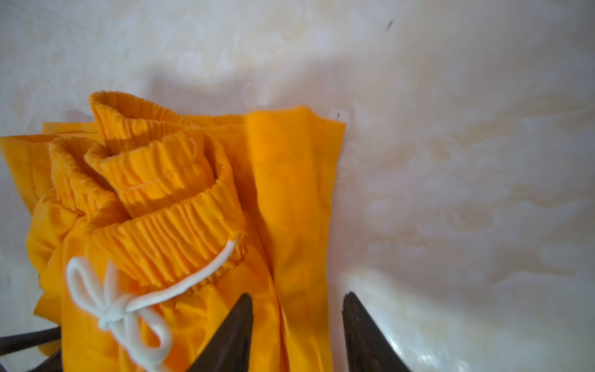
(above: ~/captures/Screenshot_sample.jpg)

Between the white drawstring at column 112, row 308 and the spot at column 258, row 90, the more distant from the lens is the spot at column 258, row 90.
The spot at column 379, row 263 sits 0.110 meters from the camera.
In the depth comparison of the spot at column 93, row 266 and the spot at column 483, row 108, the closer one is the spot at column 483, row 108.
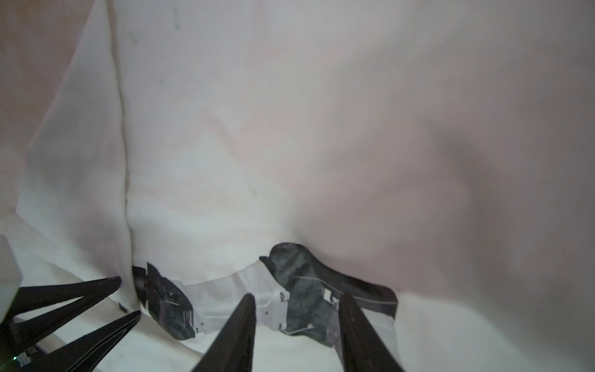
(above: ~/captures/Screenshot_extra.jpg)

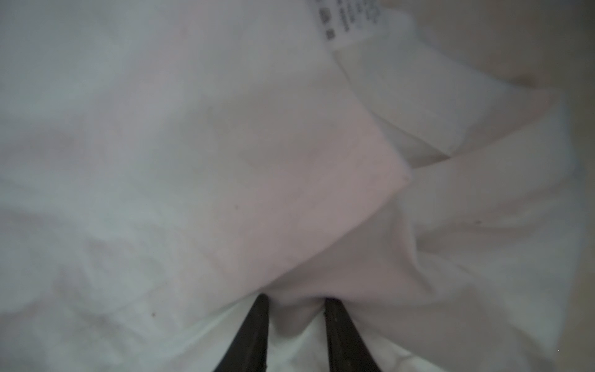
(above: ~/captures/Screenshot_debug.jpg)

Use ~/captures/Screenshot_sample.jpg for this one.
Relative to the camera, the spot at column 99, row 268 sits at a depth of 0.110 meters.
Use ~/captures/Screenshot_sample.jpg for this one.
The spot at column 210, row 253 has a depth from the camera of 0.103 meters.
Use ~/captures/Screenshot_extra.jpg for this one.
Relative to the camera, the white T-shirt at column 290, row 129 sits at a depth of 0.110 meters.
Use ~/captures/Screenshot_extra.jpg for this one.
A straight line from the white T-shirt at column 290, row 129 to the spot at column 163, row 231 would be 0.127 meters long.
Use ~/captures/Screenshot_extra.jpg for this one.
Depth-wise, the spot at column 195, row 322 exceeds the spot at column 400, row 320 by 0.061 meters.
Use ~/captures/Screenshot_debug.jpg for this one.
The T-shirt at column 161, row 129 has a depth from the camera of 0.081 meters.
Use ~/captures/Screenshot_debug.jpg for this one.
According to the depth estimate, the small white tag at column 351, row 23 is 0.076 meters from the camera.
